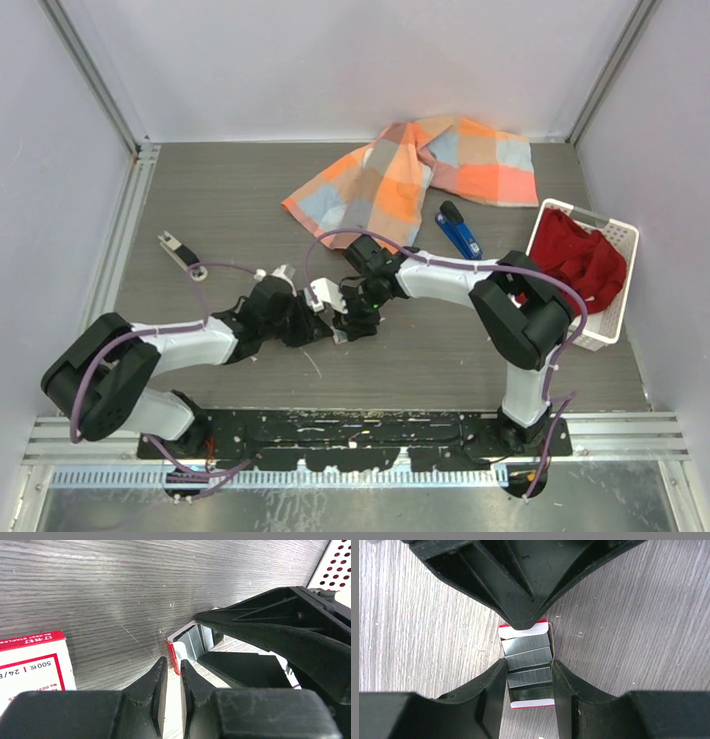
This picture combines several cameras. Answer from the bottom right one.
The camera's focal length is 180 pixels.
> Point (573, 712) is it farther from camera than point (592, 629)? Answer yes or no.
no
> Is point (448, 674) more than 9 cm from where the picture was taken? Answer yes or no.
yes
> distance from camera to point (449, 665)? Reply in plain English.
The scene depth at point (449, 665) is 15.7 cm.
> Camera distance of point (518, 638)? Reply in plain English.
The range from the camera to point (518, 638) is 13.7 cm.
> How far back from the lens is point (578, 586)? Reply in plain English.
In camera coordinates, point (578, 586) has a depth of 13.7 cm.
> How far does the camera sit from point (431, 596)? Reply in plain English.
Relative to the camera, point (431, 596) sits at a depth of 14.6 cm.
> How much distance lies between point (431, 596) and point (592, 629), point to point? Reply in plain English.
In the real scene, point (431, 596) and point (592, 629) are separated by 13.3 cm, point to point.
